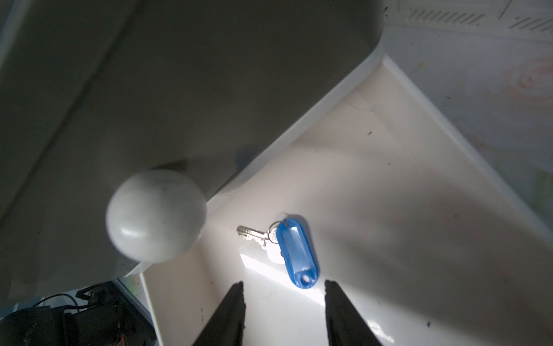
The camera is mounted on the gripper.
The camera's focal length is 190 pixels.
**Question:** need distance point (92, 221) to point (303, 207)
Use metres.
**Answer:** 0.12

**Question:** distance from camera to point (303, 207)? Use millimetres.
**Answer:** 148

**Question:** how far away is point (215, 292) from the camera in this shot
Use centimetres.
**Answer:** 17

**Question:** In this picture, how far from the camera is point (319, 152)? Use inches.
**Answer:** 6

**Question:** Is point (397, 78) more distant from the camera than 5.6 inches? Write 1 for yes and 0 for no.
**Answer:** 0

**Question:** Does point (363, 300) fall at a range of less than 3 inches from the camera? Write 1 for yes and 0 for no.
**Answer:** 0

